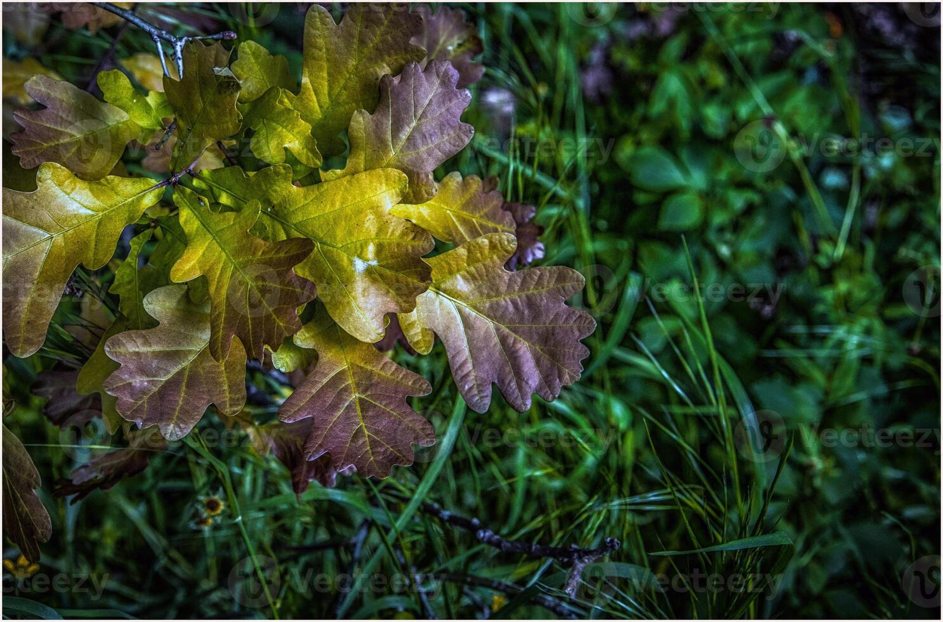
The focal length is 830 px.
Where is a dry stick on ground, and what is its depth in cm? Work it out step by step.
Position in the image: (530, 548)
Endpoints: (421, 508), (605, 555)
Size in pixels = sqrt((605 - 421)^2 + (555 - 508)^2) = 190 px
Physical size: about 9.5 cm
Depth = focal length * physical size / size in pixels = 830 * 9.5 / 190 = 41.5 cm
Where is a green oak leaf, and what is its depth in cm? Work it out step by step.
Position in the image: (341, 237)
Endpoints: (203, 171), (420, 292)
Size in pixels = sqrt((420 - 203)^2 + (292 - 171)^2) = 248 px
Physical size: about 9.5 cm
Depth = focal length * physical size / size in pixels = 830 * 9.5 / 248 = 31.8 cm
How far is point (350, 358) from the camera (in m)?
0.333
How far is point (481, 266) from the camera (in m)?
0.339
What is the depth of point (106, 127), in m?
0.331
